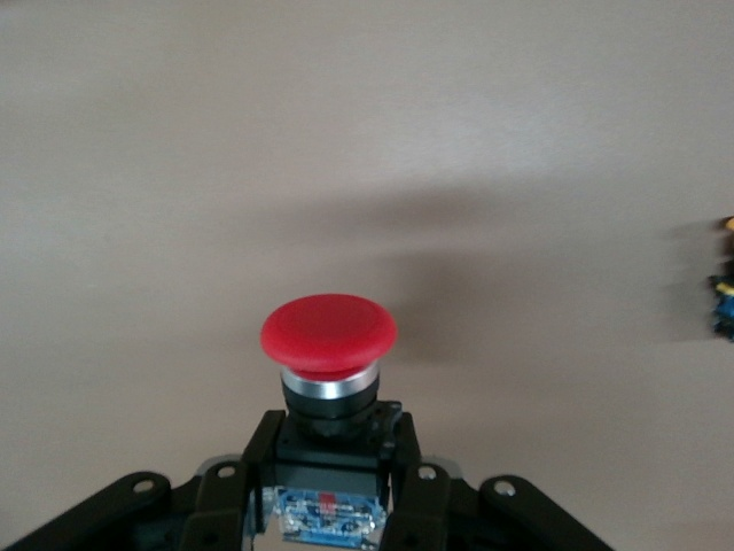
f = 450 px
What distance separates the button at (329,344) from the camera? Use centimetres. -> about 11.9 centimetres
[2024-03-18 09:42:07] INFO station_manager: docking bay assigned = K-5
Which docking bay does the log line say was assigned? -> The assigned docking bay is K-5.
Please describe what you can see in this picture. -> A red mushroom-shaped push button with a silver ring sits between black gripper arms, with a clear-looking part showing blue electronics below it, against a plain pale surface with soft shadows and a small colourful object cut off at the right edge.
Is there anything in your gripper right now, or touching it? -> A red mushroom-shaped button with a silver collar and a black base appears to be held between your black gripper fingers.
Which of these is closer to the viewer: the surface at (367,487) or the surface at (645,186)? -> the surface at (367,487)
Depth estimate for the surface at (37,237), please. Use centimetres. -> about 35.8 centimetres
